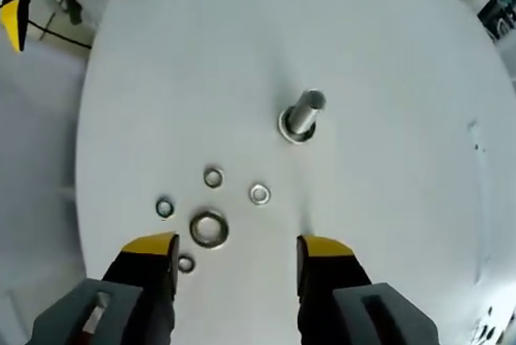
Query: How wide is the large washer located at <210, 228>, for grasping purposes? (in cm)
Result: 3.4 centimetres
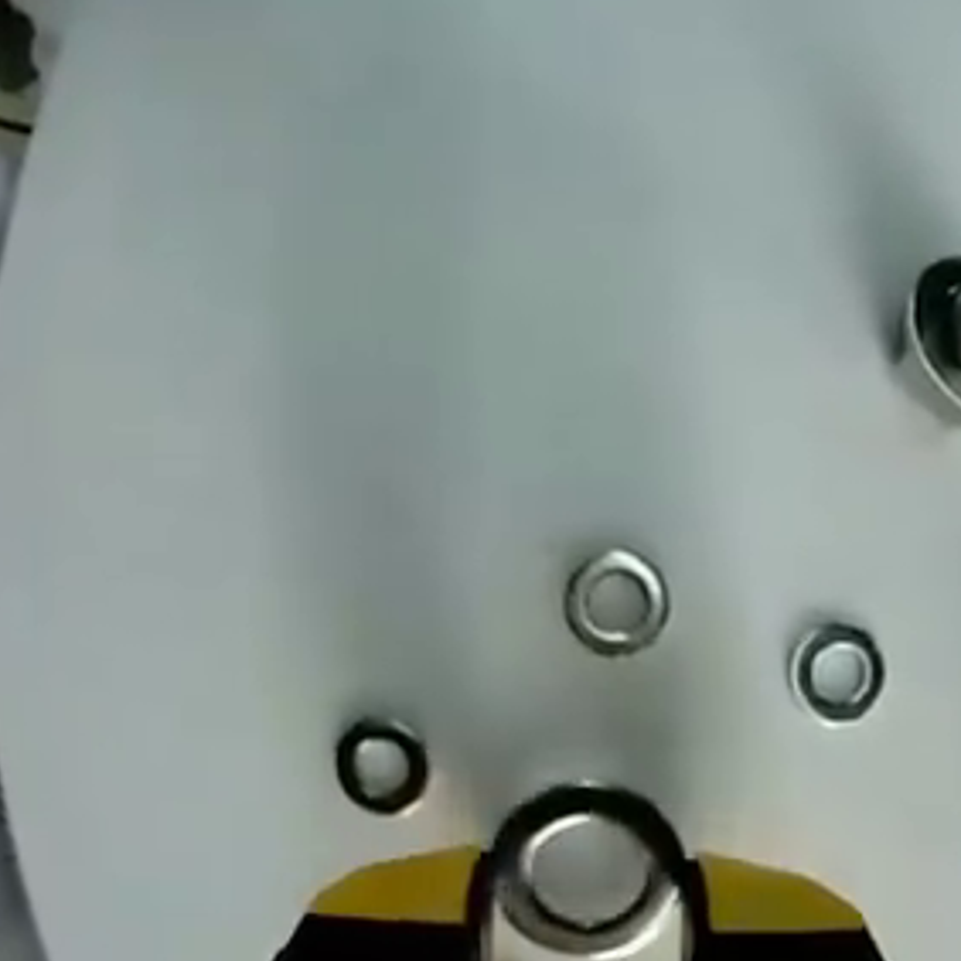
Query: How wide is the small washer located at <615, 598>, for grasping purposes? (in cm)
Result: 1.9 centimetres
